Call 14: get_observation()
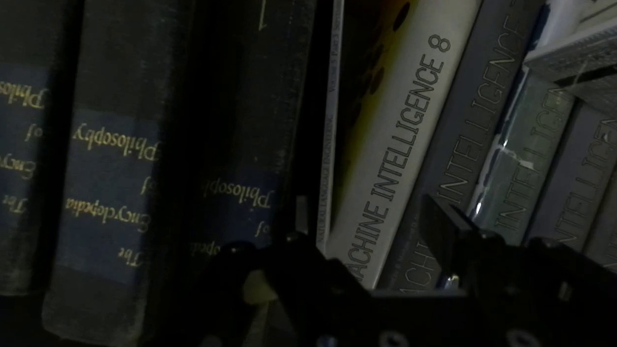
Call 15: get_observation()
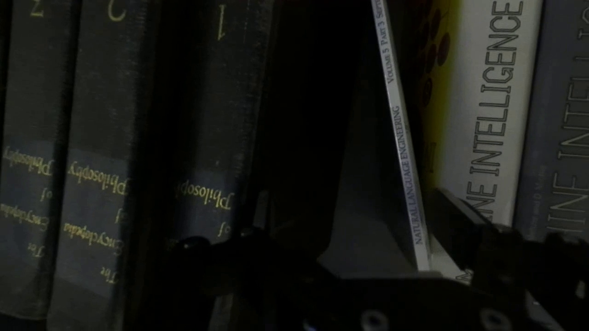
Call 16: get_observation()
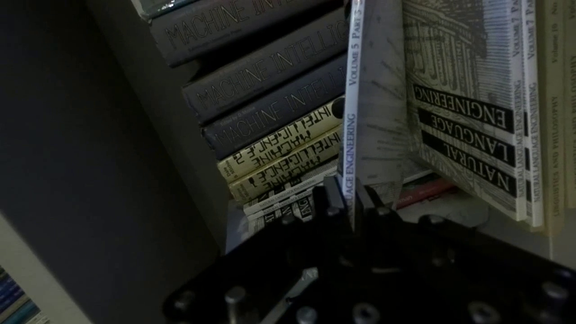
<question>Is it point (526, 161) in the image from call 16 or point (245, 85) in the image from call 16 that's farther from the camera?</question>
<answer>point (245, 85) in the image from call 16</answer>
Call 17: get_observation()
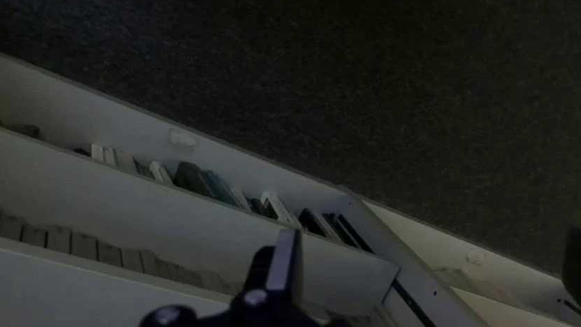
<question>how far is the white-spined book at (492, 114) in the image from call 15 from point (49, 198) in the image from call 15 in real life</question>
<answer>approximately 9.1 inches</answer>
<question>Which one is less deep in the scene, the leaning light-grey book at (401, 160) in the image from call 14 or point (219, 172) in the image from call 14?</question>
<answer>point (219, 172) in the image from call 14</answer>
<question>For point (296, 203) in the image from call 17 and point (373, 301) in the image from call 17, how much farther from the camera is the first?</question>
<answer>approximately 12.6 inches</answer>
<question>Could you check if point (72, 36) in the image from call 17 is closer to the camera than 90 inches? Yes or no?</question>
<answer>yes</answer>
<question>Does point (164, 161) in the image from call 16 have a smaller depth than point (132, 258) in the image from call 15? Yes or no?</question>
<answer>no</answer>
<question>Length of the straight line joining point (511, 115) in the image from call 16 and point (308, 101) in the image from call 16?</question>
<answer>approximately 7.6 inches</answer>
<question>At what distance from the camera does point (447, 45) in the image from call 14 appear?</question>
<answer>approximately 8.5 inches</answer>
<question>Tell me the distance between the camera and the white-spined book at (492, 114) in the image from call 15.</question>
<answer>approximately 6.7 inches</answer>
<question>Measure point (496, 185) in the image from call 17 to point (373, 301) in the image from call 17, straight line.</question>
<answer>approximately 31.5 inches</answer>
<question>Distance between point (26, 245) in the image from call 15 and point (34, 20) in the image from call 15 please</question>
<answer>approximately 4.3 inches</answer>
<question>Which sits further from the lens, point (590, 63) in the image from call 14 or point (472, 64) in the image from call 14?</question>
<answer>point (472, 64) in the image from call 14</answer>
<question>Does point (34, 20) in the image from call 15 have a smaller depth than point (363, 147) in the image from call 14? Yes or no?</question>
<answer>yes</answer>
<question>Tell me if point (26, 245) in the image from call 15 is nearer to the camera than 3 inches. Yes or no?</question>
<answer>no</answer>
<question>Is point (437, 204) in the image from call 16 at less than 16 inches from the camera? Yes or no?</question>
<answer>yes</answer>
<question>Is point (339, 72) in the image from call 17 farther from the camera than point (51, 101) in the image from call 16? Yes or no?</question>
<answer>yes</answer>
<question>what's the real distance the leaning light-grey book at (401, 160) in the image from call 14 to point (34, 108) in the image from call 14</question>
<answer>approximately 7.3 inches</answer>
